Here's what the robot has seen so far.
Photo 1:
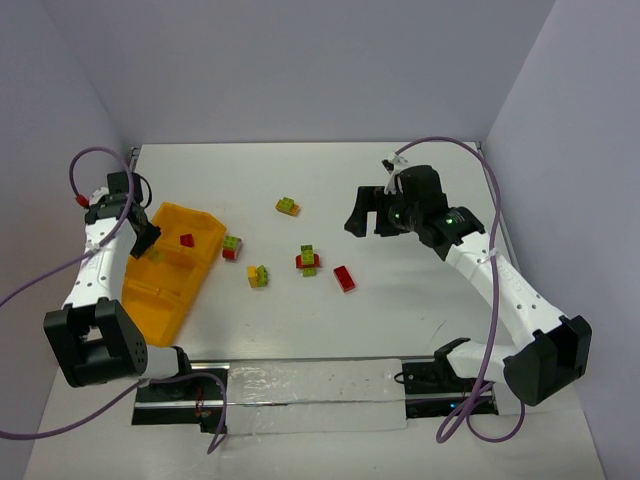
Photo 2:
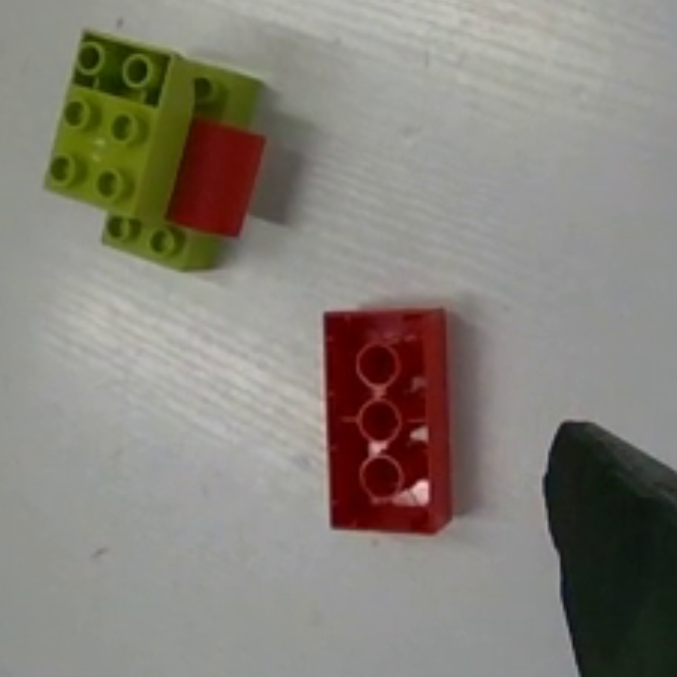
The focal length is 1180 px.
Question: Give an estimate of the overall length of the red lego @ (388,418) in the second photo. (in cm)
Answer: About 6.4 centimeters

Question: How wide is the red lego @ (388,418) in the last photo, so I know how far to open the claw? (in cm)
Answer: About 3.5 centimeters

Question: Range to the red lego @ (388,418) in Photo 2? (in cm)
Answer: About 34.2 centimeters

